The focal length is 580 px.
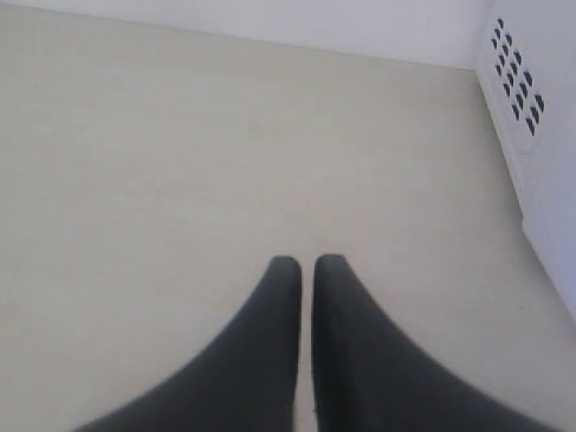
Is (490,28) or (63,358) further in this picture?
(490,28)

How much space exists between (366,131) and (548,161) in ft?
0.594

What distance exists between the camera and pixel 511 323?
14.15 inches

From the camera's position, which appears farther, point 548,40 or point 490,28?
point 490,28

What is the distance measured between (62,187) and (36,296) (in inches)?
4.19

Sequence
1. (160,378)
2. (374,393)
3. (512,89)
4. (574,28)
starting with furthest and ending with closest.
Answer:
(512,89) → (574,28) → (160,378) → (374,393)

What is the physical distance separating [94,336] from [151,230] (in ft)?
0.301

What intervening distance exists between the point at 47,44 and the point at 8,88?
0.343 feet

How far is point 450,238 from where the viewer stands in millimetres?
419

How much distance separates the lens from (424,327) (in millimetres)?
352

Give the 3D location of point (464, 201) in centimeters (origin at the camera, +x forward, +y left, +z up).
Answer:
(45.6, -13.9, 1.1)

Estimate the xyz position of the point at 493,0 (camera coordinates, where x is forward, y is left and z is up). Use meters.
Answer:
(0.596, -0.219, 0.228)

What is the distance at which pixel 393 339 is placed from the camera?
0.279ft

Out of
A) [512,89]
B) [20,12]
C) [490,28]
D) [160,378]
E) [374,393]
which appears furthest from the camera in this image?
[20,12]

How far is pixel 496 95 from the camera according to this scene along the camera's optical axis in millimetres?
536

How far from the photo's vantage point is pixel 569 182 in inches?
14.07

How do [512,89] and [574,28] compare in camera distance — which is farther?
[512,89]

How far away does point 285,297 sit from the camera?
9.7 cm

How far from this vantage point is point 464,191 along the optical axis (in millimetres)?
468

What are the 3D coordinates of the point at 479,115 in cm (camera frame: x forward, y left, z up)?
(57.6, -19.4, 10.1)

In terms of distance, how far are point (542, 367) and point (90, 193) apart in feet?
1.040

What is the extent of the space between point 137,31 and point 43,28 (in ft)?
0.331

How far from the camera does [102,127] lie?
1.641 feet
